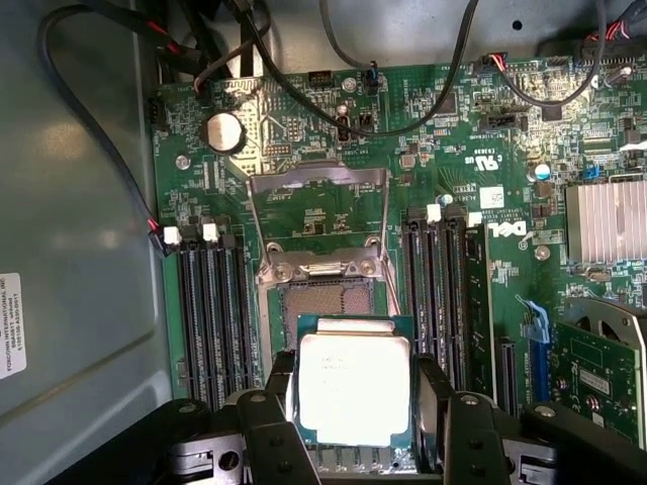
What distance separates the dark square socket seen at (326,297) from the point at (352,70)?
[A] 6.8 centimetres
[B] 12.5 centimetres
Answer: B
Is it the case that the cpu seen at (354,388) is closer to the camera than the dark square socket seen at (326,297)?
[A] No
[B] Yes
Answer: B
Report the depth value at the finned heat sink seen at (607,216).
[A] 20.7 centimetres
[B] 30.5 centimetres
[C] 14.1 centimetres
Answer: A
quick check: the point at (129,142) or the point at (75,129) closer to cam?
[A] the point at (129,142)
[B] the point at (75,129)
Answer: B
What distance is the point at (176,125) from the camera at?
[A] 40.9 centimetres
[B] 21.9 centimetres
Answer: B
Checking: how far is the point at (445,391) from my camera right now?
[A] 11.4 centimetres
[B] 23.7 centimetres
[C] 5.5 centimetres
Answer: A
